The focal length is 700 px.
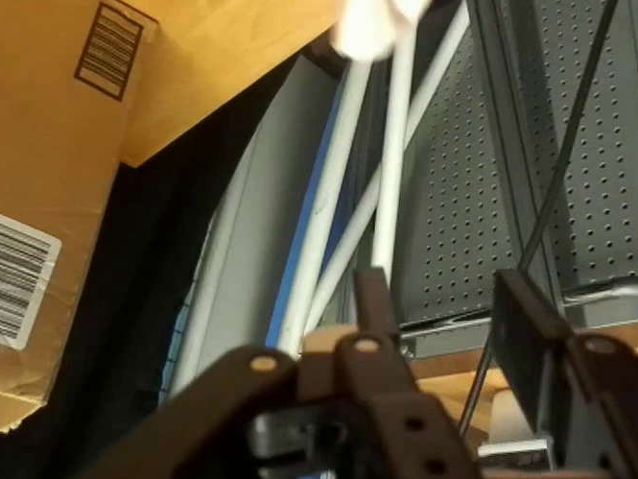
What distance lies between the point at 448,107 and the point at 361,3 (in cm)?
74.5

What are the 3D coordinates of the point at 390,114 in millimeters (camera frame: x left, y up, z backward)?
(-114, 198, -1109)

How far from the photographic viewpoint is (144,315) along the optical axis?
886mm

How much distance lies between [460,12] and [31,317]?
0.999m

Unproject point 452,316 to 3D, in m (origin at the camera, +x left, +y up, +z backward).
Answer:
(-0.195, -0.112, -1.033)

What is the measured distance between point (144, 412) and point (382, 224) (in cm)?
101.3

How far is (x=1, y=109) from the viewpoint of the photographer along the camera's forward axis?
0.464m

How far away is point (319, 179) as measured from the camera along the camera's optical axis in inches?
40.18

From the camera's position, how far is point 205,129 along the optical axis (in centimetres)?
96.4

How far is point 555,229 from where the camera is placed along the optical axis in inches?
39.30

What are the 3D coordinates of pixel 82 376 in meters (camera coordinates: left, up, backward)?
(0.275, -0.159, -0.822)

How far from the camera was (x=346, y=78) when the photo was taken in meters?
1.094

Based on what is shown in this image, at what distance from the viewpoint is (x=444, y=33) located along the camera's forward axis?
1.282 meters

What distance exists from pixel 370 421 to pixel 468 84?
118.6 centimetres

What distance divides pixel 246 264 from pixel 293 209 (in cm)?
15.5

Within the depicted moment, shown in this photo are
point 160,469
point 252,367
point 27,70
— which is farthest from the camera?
point 27,70

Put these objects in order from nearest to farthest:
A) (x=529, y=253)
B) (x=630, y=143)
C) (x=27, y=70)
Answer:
(x=27, y=70) → (x=529, y=253) → (x=630, y=143)

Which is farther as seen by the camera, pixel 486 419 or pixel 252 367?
pixel 486 419

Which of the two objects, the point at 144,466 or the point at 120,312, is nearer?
the point at 144,466

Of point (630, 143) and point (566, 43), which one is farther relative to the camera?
point (566, 43)

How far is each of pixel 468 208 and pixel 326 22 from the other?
2.026 ft

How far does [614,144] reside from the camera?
3.233 feet

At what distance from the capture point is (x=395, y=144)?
1105 millimetres
